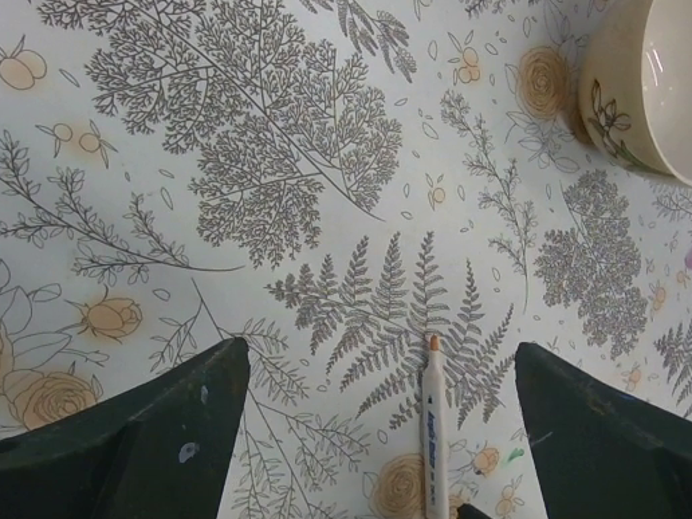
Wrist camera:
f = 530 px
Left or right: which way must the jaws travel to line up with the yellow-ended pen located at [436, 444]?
Right.
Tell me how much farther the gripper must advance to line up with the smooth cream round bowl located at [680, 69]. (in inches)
8.3 in.
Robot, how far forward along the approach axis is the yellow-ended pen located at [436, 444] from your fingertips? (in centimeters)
4.1 cm.
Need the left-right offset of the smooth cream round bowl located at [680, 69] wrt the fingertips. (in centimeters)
17.1 cm right.
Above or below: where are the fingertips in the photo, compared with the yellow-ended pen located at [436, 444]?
Above.
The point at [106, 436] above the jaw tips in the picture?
No.
